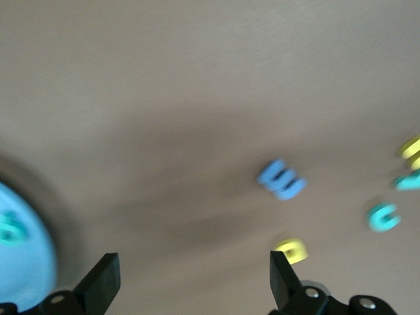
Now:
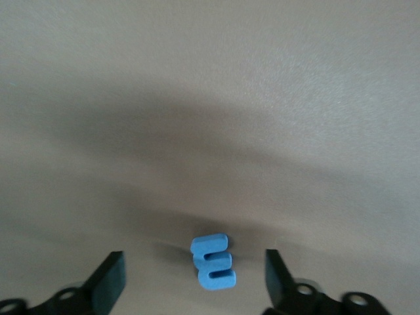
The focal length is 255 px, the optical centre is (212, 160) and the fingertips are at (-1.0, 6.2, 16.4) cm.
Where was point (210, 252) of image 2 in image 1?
[274, 175]
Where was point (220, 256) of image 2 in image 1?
[284, 173]
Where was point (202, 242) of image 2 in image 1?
[266, 172]
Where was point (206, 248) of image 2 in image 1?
[271, 174]
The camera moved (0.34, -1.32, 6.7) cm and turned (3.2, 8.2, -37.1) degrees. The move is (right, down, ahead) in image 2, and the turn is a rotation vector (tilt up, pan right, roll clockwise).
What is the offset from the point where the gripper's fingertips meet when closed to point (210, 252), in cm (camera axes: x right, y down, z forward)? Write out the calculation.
Same point in image 1: (274, 175)
Lens distortion: small
Without the rotation = (274, 175) rotated by (-3.2, -8.2, 37.1) degrees = (214, 211)
Disparity in y = 211 − 252 = -41 px
Pixels from centre = 211 − 160 = 51 px
Depth = (focal length × move down − pixels from centre × move ahead) / disparity = (255 × (-1.32) − 51 × 6.7) / (-41) = (-336.6 − 341.7) / (-41) = -678.3 / (-41) = 16.5 cm
Right of the camera = (x − centre x) × depth / focal length = (210 − 212) × 16.5 / 255 = -0.1 cm
Down from the camera = (y − centre y) × depth / focal length = (252 − 160) × 16.5 / 255 = 6.0 cm
From the fingertips = (right, down, depth) − fingertips = (-0.1, 6.0, 16.5) − (-1.0, 6.2, 16.4) = (0.9, -0.2, 0.1) cm
Is that point where the fingertips would close? yes
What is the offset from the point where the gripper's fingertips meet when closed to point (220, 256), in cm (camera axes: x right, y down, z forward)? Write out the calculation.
Same point in image 1: (284, 173)
Lens distortion: small
Without the rotation = (284, 173) rotated by (-3.2, -8.2, 37.1) degrees = (223, 215)
Disparity in y = 215 − 256 = -41 px
Pixels from centre = 215 − 160 = 55 px
Depth = (focal length × move down − pixels from centre × move ahead) / disparity = (255 × (-1.32) − 55 × 6.7) / (-41) = (-336.6 − 368.5) / (-41) = -705.1 / (-41) = 17.2 cm
Right of the camera = (x − centre x) × depth / focal length = (220 − 212) × 17.2 / 255 = 0.5 cm
Down from the camera = (y − centre y) × depth / focal length = (256 − 160) × 17.2 / 255 = 6.5 cm
From the fingertips = (right, down, depth) − fingertips = (0.5, 6.5, 17.2) − (-1.0, 6.2, 16.4) = (1.5, 0.3, 0.8) cm
Is that point where the fingertips would close? maybe
